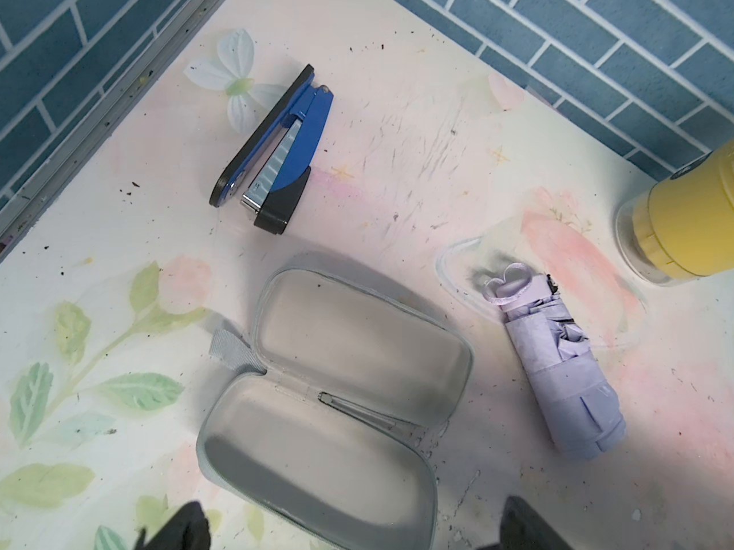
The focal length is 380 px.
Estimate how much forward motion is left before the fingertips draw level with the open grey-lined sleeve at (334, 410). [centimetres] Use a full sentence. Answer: Along the tool axis, the open grey-lined sleeve at (334, 410) sits beyond the tool tip by 17.0 centimetres.
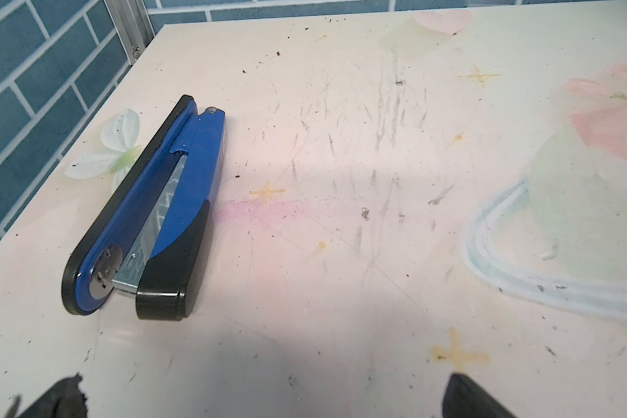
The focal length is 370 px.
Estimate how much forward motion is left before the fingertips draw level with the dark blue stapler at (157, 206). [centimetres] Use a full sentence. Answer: Along the tool axis, the dark blue stapler at (157, 206) sits beyond the tool tip by 13.8 centimetres.
